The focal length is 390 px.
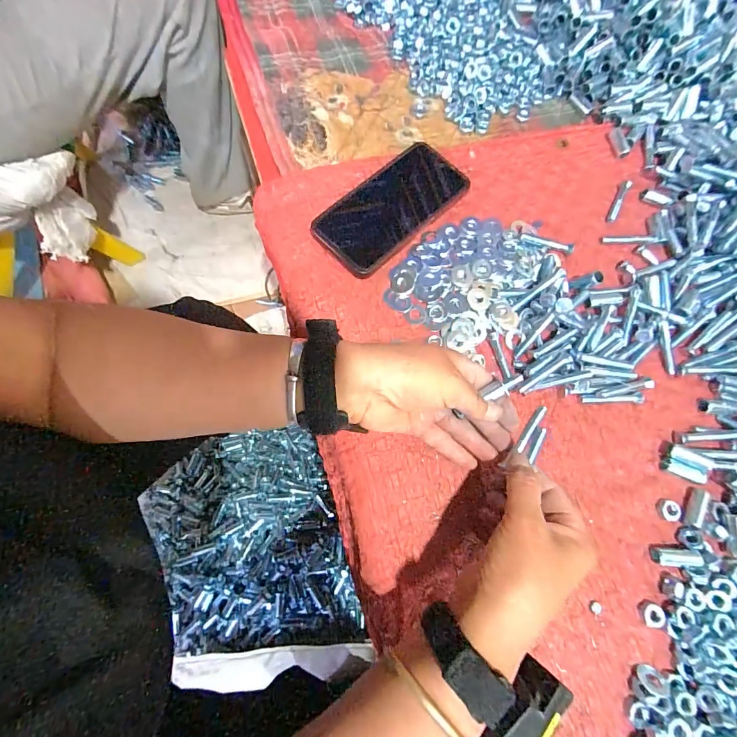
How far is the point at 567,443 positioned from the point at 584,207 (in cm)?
26.7

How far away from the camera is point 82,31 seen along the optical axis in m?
0.503

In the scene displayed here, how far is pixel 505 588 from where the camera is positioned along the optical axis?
23.1 cm

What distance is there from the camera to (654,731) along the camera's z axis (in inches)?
11.20

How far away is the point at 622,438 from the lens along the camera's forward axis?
1.178 ft

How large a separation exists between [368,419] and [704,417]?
13.12 inches

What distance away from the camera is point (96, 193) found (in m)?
0.892

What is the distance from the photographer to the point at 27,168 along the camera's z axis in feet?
1.846

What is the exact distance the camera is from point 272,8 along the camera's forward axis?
1.647ft

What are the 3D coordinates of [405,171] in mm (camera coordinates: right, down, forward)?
(40, -208, 411)

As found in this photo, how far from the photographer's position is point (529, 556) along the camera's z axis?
239 millimetres

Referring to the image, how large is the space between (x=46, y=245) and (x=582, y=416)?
2.663 feet

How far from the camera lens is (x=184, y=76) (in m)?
0.621

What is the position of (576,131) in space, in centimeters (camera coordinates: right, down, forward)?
(24.8, -28.3, 46.4)

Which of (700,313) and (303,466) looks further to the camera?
(303,466)

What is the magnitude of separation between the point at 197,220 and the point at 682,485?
998 millimetres

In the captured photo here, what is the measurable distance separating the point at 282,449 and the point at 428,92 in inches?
23.72

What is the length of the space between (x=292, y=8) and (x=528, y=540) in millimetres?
660

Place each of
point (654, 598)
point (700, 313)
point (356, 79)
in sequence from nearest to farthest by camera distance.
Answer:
1. point (654, 598)
2. point (700, 313)
3. point (356, 79)

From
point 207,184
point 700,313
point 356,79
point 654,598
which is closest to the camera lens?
point 654,598

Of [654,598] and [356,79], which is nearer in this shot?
[654,598]

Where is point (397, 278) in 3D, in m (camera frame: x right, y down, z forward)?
(0.029, -0.088, 0.381)

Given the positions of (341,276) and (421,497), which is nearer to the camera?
(421,497)
